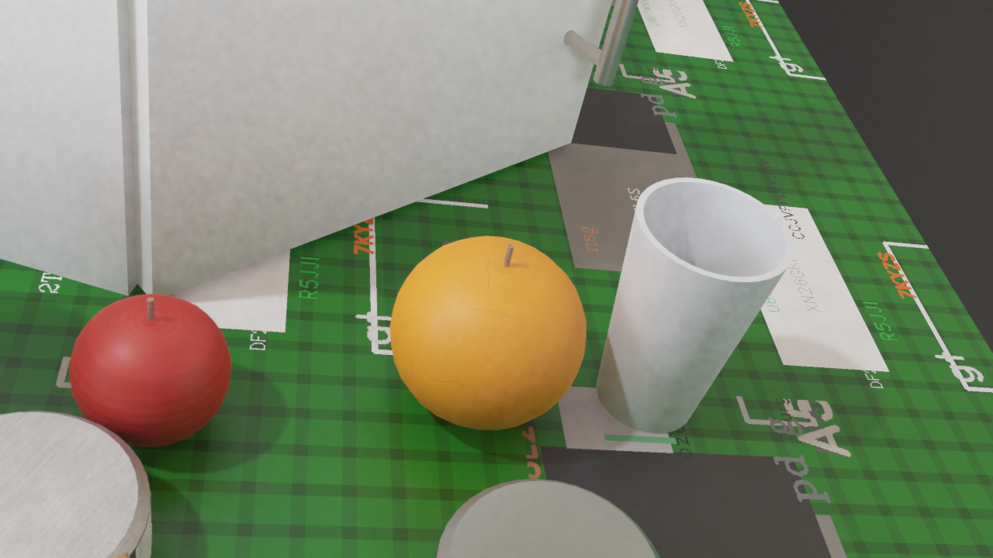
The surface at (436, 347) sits 42.3 centimeters from the camera.
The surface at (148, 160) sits 43.3 centimeters from the camera.
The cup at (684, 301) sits 42.5 centimeters from the camera.
